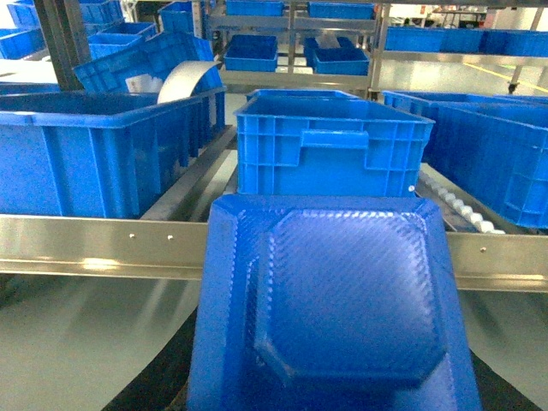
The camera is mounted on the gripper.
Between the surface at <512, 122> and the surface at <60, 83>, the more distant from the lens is the surface at <60, 83>.
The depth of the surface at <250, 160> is 56 cm.
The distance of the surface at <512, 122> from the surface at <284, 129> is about 39 cm.
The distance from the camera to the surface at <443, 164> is 85 cm.
